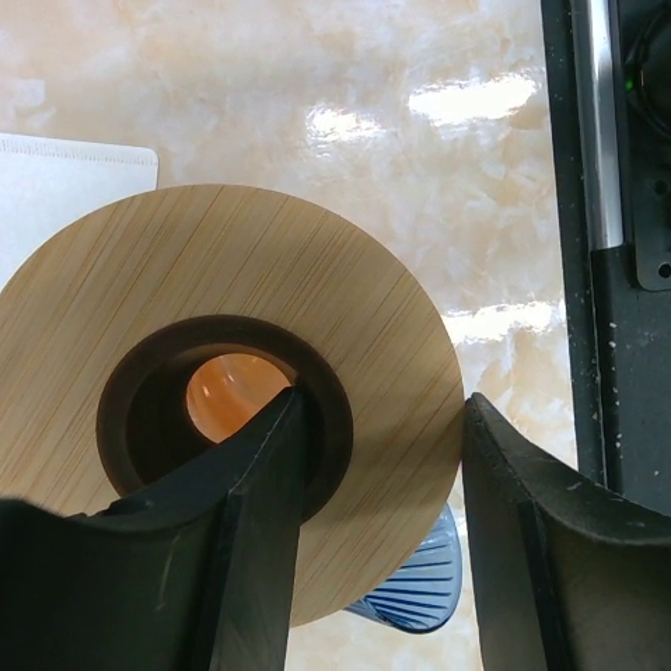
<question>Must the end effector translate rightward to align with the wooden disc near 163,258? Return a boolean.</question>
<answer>False</answer>
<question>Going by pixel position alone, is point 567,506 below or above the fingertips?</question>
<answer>Below</answer>
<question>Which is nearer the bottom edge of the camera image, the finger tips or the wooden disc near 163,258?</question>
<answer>The finger tips</answer>
